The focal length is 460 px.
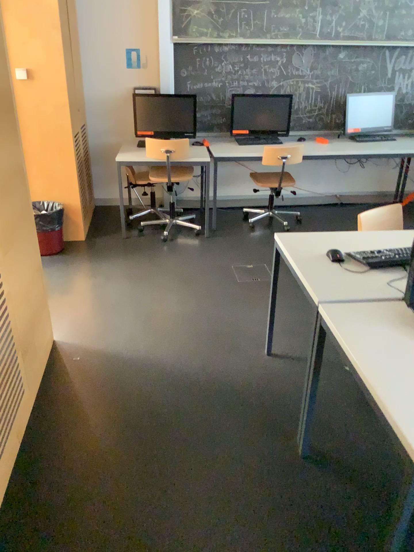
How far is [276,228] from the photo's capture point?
14.8 ft

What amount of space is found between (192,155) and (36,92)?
1.33 meters

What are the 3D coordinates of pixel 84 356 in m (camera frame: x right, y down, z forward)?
(-0.68, 0.48, 2.56)

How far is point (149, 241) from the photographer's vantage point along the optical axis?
414 cm

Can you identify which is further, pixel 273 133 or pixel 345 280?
pixel 273 133

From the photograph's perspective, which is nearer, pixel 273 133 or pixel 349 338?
pixel 349 338

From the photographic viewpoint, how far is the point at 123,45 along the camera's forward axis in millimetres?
4461

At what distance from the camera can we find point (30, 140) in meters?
3.73

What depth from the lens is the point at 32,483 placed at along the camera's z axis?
1.80m

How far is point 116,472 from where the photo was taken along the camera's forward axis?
6.07 feet

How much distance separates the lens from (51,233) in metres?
3.74

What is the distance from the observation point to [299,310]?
2.72 m

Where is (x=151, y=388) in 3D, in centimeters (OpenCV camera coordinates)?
(-28, 60, 232)

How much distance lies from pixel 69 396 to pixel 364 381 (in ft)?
4.98

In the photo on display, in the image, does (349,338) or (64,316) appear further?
(64,316)

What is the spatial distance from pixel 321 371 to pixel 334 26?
3532mm

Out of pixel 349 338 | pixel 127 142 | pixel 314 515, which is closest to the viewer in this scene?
pixel 349 338

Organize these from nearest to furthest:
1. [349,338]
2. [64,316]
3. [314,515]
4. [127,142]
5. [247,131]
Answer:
[349,338] < [314,515] < [64,316] < [247,131] < [127,142]

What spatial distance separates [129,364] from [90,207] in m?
2.36

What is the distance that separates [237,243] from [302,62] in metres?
2.08

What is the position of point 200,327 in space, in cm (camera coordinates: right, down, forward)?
(-3, 36, 284)

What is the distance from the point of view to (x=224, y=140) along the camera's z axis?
14.6ft

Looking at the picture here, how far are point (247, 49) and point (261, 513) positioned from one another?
4153 mm
